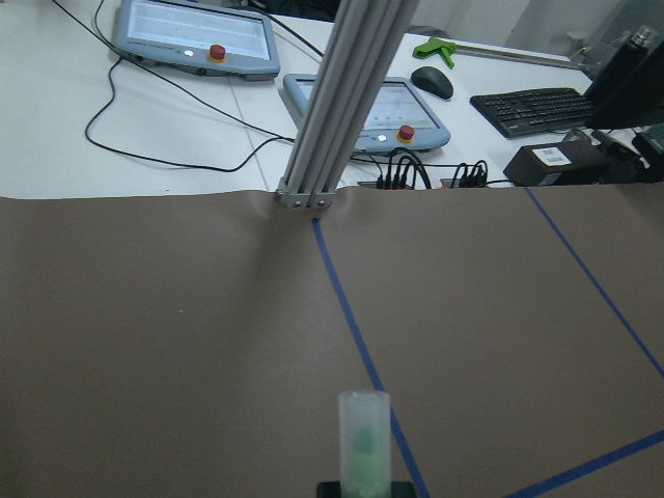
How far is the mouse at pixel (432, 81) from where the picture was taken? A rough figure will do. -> ~1121 mm
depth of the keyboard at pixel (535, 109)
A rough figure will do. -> ~1211 mm
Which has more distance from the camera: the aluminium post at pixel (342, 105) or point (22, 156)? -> point (22, 156)
